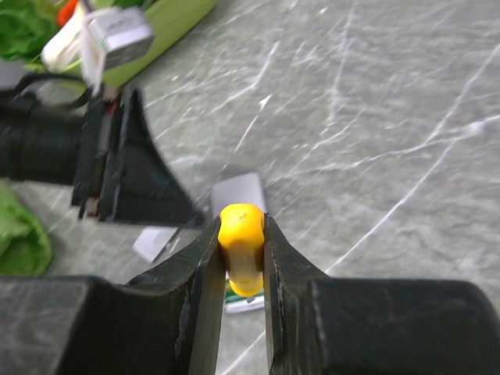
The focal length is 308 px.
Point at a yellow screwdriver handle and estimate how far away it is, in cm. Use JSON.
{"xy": [243, 250], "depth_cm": 11.5}
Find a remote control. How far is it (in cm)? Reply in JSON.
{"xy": [240, 193], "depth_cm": 33.4}
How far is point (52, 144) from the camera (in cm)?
20.3
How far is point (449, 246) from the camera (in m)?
0.249
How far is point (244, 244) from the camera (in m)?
0.112
